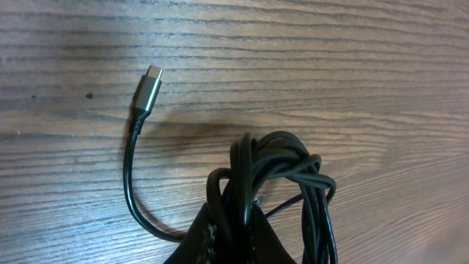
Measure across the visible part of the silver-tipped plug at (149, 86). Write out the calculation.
Real size ≈ 2.9 cm
Edge pixels: (142, 109), (156, 66)
Size in pixels = √((156 - 142)² + (109 - 66)²) = 45 px
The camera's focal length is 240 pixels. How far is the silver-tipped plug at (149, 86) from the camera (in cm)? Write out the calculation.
Distance = focal length · real size / size in pixels = 240 · 2.9 / 45 = 15.5 cm
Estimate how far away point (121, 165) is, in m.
0.157
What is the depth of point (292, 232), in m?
0.255
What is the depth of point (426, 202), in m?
0.390
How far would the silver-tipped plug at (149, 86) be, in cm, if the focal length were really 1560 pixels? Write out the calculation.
Distance = focal length · real size / size in pixels = 1560 · 2.9 / 45 = 100.5 cm
